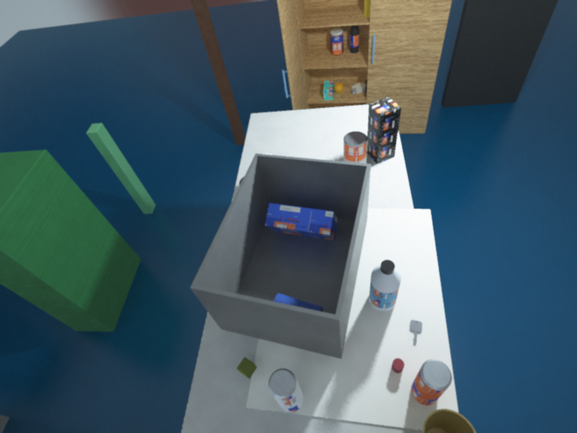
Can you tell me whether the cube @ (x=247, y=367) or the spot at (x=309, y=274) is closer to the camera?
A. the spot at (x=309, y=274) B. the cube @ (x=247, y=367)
B.
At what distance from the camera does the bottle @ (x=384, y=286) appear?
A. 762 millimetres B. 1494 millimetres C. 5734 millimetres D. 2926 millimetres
A.
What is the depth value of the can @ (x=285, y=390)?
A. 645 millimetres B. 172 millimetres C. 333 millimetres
A.
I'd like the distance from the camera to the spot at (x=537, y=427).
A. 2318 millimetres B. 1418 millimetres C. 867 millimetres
B.
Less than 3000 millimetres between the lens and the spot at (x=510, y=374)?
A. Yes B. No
A.
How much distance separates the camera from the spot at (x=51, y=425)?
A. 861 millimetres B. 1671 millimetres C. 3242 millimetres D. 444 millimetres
B.
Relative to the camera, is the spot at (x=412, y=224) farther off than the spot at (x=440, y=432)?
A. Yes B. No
A.
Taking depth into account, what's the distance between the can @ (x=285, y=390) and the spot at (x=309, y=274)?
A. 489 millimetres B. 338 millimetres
B.
